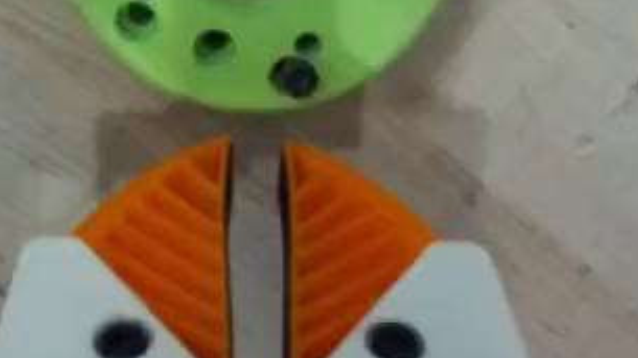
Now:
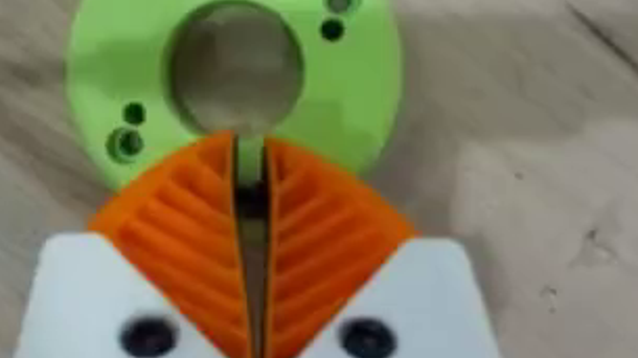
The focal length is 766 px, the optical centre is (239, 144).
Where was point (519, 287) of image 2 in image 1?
[555, 138]
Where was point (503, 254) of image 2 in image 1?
[542, 106]
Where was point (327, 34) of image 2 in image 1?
out of view
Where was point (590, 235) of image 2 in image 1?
out of view
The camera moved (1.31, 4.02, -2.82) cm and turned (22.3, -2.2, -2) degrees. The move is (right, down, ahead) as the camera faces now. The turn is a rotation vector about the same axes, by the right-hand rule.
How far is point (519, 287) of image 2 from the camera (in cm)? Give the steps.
Same point in image 1: (555, 138)
Lens distortion: small
Corrected for the turn = (555, 138) rotated by (-22.3, 2.2, 2) degrees = (612, 467)
Disparity in y = 467 - 287 = 180 px
Pixels from centre = 467 - 144 = 323 px
Depth = (focal length · move down - pixels from centre · move ahead) / disparity = (766 · 4.02 - 323 · (-2.82)) / 180 = (3079.32 - (-910.86)) / 180 = 3990.18 / 180 = 22.2 cm
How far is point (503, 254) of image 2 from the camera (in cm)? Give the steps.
Same point in image 1: (542, 106)
Lens distortion: small
Corrected for the turn = (542, 106) rotated by (-22.3, 2.2, 2) degrees = (593, 429)
Disparity in y = 429 - 254 = 175 px
Pixels from centre = 429 - 144 = 285 px
Depth = (focal length · move down - pixels from centre · move ahead) / disparity = (766 · 4.02 - 285 · (-2.82)) / 175 = (3079.32 - (-803.7)) / 175 = 3883.02 / 175 = 22.2 cm
